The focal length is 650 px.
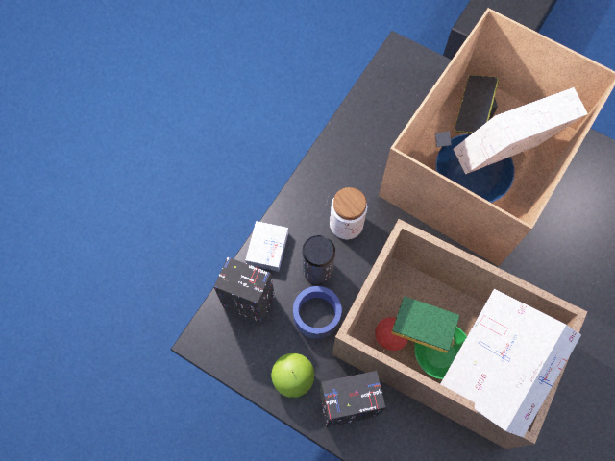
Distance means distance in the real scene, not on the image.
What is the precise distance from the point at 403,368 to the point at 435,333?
4.97 inches

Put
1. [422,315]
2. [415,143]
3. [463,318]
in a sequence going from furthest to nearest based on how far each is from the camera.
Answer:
[415,143], [463,318], [422,315]

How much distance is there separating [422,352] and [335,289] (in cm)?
21.9

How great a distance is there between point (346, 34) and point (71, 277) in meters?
1.27

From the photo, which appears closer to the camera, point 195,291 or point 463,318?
point 463,318

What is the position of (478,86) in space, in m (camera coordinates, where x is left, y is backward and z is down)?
(-0.385, -1.465, -0.324)

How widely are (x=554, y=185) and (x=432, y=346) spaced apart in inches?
14.89

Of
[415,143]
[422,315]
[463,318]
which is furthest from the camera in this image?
[415,143]

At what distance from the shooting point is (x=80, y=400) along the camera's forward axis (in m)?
1.88

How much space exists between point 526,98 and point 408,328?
0.65m

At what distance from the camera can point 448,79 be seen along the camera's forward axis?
1.38m

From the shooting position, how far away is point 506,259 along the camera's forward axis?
4.575 ft

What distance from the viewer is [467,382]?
1146 mm

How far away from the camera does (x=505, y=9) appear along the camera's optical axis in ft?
6.81

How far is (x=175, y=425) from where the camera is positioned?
1.86 m

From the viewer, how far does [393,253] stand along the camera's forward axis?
1369mm

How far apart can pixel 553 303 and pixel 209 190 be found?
124.4 cm

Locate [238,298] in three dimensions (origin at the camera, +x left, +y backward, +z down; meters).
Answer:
(0.128, -1.212, 0.126)

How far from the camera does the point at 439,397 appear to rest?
115.6 centimetres

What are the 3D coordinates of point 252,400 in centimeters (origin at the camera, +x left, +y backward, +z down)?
(10.9, -128.7, 33.6)

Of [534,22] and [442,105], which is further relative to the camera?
[534,22]

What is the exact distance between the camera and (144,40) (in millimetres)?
2342
